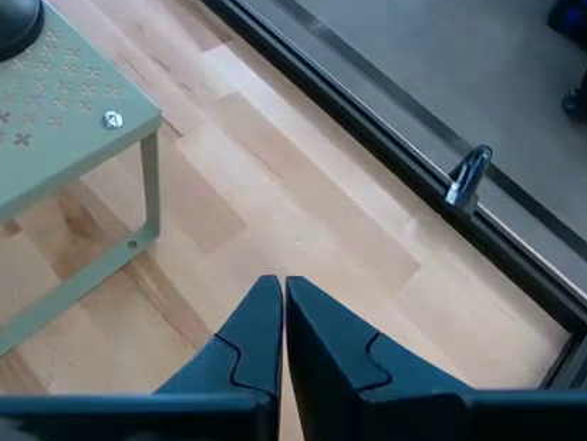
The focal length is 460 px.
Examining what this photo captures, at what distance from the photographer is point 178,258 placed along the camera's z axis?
0.329 meters

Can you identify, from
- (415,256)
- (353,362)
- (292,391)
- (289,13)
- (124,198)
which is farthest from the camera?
(289,13)

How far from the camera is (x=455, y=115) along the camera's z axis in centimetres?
180.5

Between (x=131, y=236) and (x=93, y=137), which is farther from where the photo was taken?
(x=131, y=236)

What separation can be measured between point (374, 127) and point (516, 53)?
199.8 cm

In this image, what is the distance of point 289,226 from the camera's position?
14.41 inches

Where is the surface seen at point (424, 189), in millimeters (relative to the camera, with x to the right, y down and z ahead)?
(111, -26, 411)

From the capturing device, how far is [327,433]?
76 millimetres

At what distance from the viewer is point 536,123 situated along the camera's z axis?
187.8cm

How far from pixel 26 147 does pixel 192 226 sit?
0.163 meters

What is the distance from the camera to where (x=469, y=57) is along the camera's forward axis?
2.013 m

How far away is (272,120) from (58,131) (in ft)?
0.791

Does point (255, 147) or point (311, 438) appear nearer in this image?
point (311, 438)

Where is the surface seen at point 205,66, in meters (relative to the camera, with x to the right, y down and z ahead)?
(-0.084, -0.145, 0.432)

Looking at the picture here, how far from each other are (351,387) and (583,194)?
1.942 metres

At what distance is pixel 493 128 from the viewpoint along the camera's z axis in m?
1.810

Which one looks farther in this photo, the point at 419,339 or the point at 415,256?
the point at 415,256

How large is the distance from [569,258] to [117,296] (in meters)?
1.604

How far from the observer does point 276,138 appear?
40.9cm

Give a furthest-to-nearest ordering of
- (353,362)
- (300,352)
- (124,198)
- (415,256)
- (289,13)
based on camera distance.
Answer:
(289,13) > (415,256) > (124,198) > (300,352) > (353,362)

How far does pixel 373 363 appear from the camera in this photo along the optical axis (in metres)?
0.067

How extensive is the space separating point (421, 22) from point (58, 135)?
84.84 inches

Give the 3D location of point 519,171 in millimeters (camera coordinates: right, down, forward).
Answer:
(792, -173, 1716)
